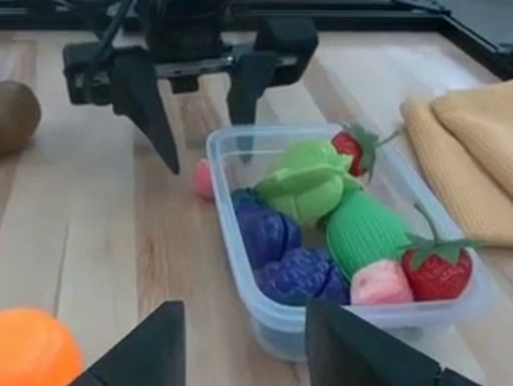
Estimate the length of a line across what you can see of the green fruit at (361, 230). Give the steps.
Actual size: about 4.0 cm
Opposite edges: (327, 245), (397, 216)
Size in the image = sqrt((397 - 327)^2 + (245 - 216)^2) = 76 px
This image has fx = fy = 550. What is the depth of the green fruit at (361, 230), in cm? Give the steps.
Depth = focal length * actual size / size in the image = 550 * 4.0 / 76 = 28.9 cm
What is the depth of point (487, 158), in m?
0.403
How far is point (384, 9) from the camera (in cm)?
73.4
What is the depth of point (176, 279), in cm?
32.3
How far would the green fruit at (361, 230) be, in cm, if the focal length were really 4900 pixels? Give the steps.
Depth = focal length * actual size / size in the image = 4900 * 4.0 / 76 = 257.9 cm
